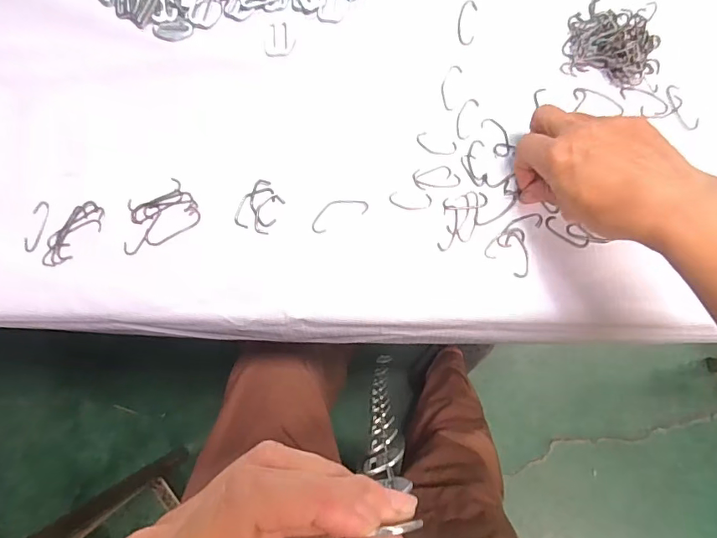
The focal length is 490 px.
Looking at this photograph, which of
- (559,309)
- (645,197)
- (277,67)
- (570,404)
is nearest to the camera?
(645,197)

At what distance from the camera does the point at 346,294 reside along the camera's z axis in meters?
0.366

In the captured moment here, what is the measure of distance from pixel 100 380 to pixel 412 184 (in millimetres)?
1090

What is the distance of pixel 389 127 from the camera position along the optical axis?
1.250 feet

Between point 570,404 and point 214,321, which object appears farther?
point 570,404

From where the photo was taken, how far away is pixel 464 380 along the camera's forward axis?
980 millimetres

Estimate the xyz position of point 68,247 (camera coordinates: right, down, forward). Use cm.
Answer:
(-22.6, -1.7, 37.8)

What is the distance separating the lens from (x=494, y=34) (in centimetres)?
38.6

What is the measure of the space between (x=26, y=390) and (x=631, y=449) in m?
1.411

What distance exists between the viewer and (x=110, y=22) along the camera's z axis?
1.315 ft

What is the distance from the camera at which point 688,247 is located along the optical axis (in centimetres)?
24.6

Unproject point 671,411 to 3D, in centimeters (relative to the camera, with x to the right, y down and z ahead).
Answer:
(68.9, 31.3, 106.9)

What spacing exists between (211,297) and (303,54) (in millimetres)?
208

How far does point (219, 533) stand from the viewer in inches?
5.22

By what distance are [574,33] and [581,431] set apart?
3.145ft

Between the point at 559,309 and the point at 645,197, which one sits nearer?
the point at 645,197

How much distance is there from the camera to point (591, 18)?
1.237 feet

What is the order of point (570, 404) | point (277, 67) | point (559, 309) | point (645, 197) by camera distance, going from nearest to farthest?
point (645, 197), point (559, 309), point (277, 67), point (570, 404)

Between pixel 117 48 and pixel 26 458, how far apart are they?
1128 mm

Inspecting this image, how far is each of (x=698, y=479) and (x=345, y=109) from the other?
45.28 inches

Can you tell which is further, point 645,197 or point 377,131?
point 377,131

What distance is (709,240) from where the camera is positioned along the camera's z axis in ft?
0.787

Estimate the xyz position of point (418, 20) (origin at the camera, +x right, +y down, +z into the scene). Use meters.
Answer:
(0.048, -0.200, 0.391)
